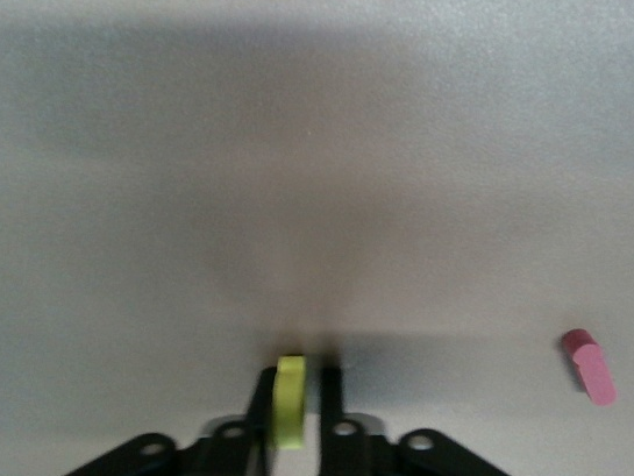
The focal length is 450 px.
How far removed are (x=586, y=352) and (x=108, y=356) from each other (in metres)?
0.161

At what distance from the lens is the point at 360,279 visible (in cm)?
14.2

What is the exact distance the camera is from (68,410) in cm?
17.1

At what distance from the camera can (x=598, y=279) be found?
0.139 metres

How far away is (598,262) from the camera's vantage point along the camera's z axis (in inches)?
5.36

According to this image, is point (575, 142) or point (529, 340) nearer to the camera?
point (575, 142)

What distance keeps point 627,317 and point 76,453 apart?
0.208 m

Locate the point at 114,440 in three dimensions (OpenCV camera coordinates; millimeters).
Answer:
(-78, 78, 177)

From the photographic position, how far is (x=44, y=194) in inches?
5.26

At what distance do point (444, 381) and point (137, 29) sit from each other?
144 millimetres

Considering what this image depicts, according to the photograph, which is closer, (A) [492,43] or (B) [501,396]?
(A) [492,43]

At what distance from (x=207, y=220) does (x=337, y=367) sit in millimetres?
68

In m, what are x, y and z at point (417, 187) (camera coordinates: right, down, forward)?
(0.029, -0.014, 0.128)

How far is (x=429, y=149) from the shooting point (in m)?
0.123

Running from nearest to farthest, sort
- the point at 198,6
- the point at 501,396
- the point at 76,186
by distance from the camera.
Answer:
the point at 198,6 → the point at 76,186 → the point at 501,396

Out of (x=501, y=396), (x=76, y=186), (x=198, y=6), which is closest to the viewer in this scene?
(x=198, y=6)

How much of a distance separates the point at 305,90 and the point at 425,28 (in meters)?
0.034

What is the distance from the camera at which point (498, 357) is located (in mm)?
153

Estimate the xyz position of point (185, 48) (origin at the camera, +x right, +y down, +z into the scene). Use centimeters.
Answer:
(-3.4, -4.9, 11.5)

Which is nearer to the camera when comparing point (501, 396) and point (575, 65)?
point (575, 65)

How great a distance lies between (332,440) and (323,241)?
5.5cm

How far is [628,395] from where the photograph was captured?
15.8cm

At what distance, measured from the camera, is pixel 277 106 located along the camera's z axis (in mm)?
120
